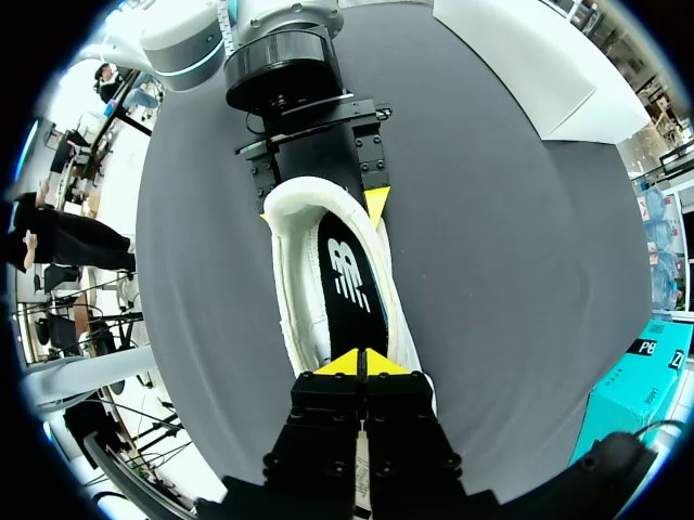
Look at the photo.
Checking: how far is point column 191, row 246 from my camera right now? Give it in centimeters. approximately 23.8cm
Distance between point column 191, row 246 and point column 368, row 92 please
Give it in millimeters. approximately 305mm
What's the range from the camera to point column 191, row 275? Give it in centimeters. approximately 23.6cm
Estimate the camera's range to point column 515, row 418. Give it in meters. approximately 0.194m
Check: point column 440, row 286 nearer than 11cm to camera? no
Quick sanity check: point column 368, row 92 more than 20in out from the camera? no
